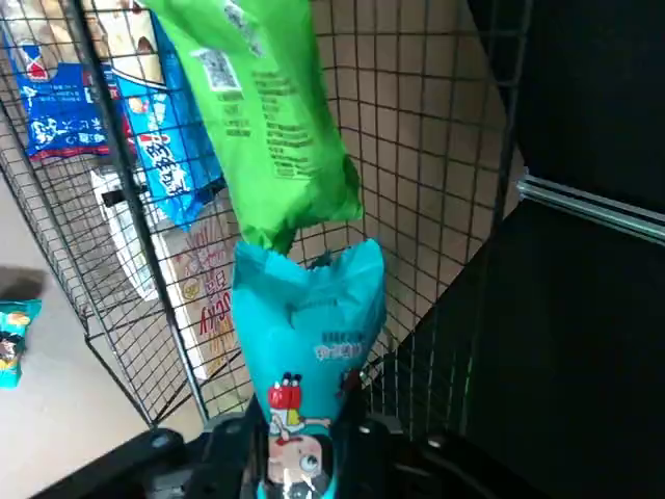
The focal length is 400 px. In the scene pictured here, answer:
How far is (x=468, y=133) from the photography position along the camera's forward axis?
2.429ft

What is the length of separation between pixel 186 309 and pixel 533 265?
0.690 meters

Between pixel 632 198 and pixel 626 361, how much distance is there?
290mm

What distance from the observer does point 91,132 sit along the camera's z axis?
39.1 centimetres

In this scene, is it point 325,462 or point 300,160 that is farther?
point 300,160

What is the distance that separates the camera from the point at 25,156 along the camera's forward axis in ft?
1.272

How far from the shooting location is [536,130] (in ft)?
2.451

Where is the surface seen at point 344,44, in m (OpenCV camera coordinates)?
(0.014, -0.282, 0.544)

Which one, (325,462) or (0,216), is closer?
(325,462)

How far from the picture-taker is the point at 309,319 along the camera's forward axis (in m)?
0.117

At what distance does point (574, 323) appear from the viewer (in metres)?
0.692

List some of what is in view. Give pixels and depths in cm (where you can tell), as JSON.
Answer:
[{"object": "teal chips packet", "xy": [307, 343], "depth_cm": 11.5}, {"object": "wire rack", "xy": [416, 136]}]

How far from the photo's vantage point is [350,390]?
0.126 meters

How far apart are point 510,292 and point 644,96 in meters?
0.393

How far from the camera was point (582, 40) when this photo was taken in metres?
0.542

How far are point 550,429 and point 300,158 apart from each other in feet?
2.257

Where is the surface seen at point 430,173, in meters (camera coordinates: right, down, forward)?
(0.176, -0.142, 0.730)

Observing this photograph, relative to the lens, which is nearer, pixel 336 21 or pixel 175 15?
pixel 175 15
